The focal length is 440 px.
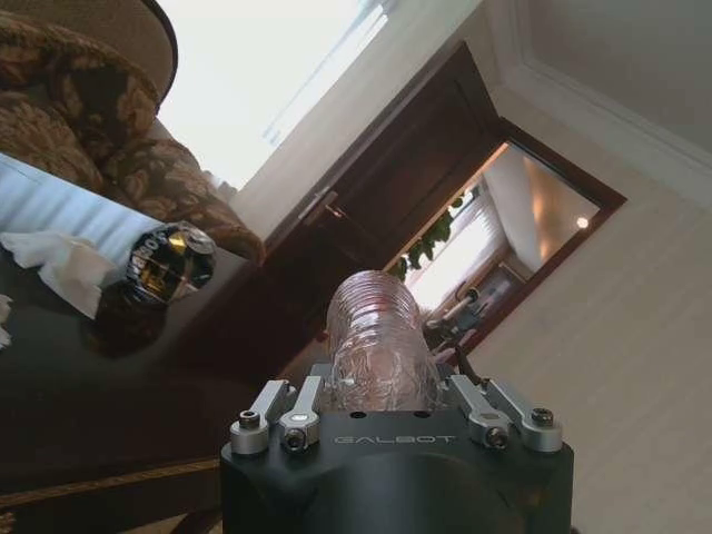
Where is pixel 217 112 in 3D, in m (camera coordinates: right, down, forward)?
(-0.861, -0.994, 2.708)

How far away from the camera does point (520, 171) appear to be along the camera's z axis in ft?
9.194

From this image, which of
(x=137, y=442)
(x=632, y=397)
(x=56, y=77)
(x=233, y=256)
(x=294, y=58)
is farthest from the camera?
(x=294, y=58)

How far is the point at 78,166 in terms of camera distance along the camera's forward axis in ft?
4.371

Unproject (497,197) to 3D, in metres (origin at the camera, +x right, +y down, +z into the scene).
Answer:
(0.984, -0.528, 3.050)

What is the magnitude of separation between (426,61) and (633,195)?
4.245ft

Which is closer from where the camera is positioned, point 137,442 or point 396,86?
point 137,442

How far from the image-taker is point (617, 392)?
208.9 centimetres

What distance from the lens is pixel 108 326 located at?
44.8 cm

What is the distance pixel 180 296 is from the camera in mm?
560

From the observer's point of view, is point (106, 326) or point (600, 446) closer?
point (106, 326)

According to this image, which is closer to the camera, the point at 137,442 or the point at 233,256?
the point at 137,442

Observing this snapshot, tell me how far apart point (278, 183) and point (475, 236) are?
4.903ft

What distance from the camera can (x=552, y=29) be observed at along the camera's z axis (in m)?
2.335

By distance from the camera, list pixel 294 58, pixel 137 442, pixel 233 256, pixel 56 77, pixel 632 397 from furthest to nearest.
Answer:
pixel 294 58 > pixel 632 397 > pixel 56 77 > pixel 233 256 > pixel 137 442

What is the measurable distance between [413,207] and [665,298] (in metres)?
1.395

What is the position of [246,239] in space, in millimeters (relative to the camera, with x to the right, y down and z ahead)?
(-360, -110, 1436)

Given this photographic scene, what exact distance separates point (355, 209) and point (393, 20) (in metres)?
1.070

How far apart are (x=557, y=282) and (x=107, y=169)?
7.094 feet

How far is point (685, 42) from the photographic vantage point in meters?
1.804

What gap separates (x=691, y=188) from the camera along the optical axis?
2182 mm

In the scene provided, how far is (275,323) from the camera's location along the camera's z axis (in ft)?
2.730

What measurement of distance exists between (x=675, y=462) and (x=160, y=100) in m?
2.704
